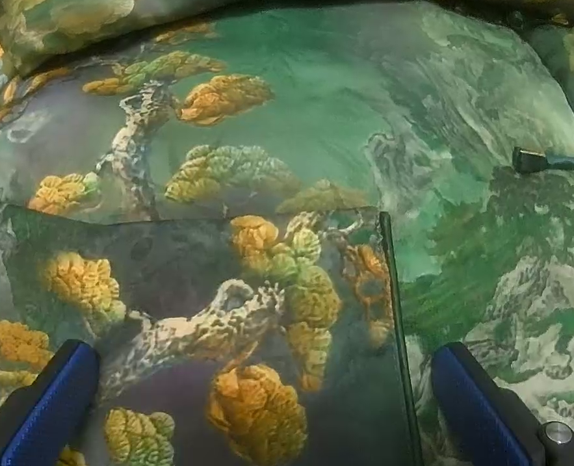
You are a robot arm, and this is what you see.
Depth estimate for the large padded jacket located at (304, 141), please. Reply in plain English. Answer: In camera coordinates, the large padded jacket located at (304, 141) has a depth of 0.121 meters.
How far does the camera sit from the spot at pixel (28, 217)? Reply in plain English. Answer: The distance from the camera to the spot at pixel (28, 217) comes out to 0.105 meters.
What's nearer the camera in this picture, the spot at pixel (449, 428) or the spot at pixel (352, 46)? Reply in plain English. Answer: From the camera's viewpoint, the closer of the spot at pixel (449, 428) and the spot at pixel (352, 46) is the spot at pixel (449, 428).
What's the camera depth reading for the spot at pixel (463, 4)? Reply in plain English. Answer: The image puts the spot at pixel (463, 4) at a depth of 0.161 meters.
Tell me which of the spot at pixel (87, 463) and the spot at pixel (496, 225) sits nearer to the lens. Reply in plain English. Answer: Of the spot at pixel (87, 463) and the spot at pixel (496, 225), the camera is closer to the spot at pixel (87, 463).
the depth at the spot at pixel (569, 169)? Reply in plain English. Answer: The distance from the camera to the spot at pixel (569, 169) comes out to 0.120 meters.
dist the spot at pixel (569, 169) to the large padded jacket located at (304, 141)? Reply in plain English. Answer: The real-world distance between the spot at pixel (569, 169) and the large padded jacket located at (304, 141) is approximately 0.098 meters.
